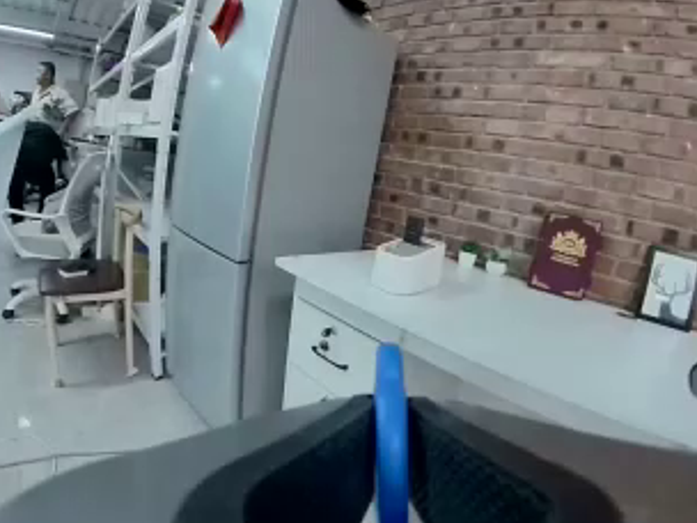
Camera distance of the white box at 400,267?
70.0cm.
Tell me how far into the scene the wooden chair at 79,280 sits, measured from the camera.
111.4cm.
